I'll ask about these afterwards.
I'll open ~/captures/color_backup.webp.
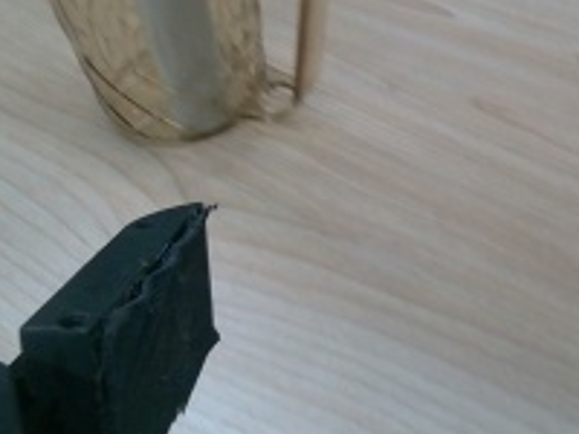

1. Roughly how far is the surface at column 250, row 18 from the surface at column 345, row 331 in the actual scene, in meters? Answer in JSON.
{"estimate_m": 0.122}
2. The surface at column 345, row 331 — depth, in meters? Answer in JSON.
{"estimate_m": 0.207}
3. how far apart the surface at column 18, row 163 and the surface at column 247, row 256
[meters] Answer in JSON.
{"estimate_m": 0.105}
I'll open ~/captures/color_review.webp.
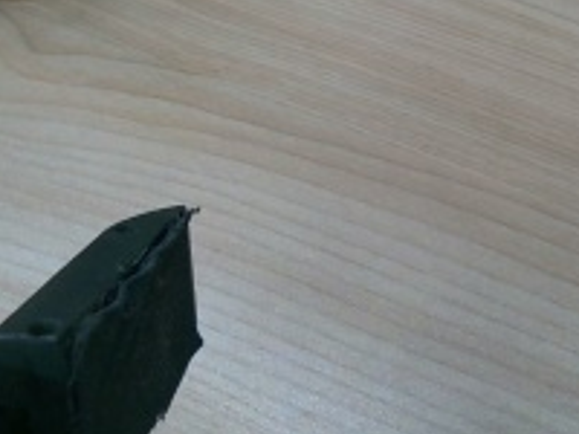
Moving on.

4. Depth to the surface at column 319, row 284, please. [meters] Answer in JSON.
{"estimate_m": 0.170}
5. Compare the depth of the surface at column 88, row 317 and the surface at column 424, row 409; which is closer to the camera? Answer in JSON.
{"estimate": "surface at column 88, row 317"}
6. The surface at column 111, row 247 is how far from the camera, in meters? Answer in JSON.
{"estimate_m": 0.086}
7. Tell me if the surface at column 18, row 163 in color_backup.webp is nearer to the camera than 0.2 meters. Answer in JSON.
{"estimate": false}
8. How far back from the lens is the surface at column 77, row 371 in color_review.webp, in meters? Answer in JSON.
{"estimate_m": 0.067}
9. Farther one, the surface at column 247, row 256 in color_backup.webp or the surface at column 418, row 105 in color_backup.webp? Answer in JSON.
{"estimate": "surface at column 418, row 105 in color_backup.webp"}
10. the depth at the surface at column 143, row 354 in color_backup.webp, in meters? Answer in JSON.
{"estimate_m": 0.077}
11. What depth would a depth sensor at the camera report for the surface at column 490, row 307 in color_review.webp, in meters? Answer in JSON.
{"estimate_m": 0.161}
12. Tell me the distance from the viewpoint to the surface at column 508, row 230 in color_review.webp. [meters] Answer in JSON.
{"estimate_m": 0.173}
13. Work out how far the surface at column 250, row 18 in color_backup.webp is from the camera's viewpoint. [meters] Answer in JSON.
{"estimate_m": 0.240}
